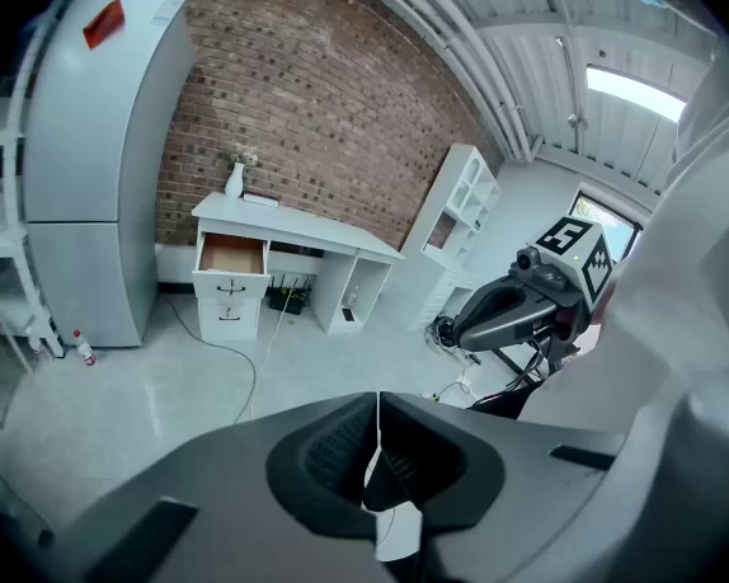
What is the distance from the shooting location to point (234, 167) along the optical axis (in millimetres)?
984

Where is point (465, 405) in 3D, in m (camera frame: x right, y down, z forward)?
(0.840, 0.968, 1.336)

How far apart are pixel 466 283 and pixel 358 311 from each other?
154.1 centimetres

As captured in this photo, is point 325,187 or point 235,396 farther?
point 325,187

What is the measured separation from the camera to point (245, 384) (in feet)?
3.03

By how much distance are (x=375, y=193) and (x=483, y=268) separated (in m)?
2.06

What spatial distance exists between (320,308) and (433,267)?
117.7cm

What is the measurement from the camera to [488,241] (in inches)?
102.84

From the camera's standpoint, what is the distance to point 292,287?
1.64m

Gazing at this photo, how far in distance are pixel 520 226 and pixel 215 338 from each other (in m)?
3.67

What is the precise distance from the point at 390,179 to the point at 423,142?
56.5cm

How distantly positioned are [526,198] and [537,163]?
682 millimetres

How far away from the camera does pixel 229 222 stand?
0.74m

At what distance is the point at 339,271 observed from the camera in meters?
1.42

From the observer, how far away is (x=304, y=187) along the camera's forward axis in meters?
1.39

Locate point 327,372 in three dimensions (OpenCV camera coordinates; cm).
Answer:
(-25.7, 54.5, 122.3)

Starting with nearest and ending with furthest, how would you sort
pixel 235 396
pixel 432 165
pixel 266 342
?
pixel 235 396 < pixel 266 342 < pixel 432 165

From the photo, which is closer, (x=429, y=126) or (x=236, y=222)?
(x=236, y=222)

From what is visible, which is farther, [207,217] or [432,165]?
[432,165]

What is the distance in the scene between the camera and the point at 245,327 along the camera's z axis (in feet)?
3.68

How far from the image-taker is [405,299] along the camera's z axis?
6.945 feet

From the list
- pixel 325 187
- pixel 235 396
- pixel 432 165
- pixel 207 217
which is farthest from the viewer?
pixel 432 165

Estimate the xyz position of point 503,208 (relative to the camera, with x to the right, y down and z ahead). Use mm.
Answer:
(2144, -1323, 2445)
